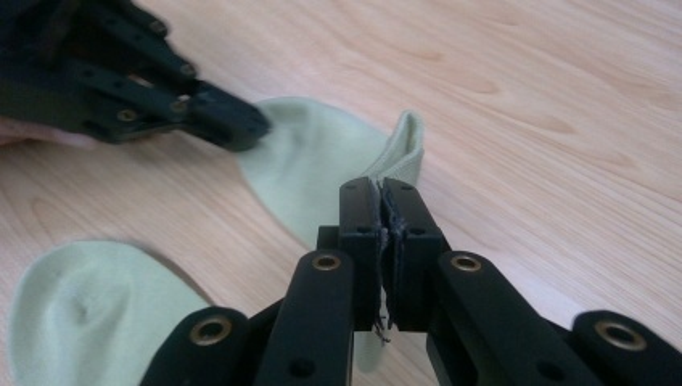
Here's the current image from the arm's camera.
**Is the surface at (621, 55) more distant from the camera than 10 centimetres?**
Yes

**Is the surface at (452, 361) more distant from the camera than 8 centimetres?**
No

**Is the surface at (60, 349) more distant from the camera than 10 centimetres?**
Yes

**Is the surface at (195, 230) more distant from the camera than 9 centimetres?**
Yes

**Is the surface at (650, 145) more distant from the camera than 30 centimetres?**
No

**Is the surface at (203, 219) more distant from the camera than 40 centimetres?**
No

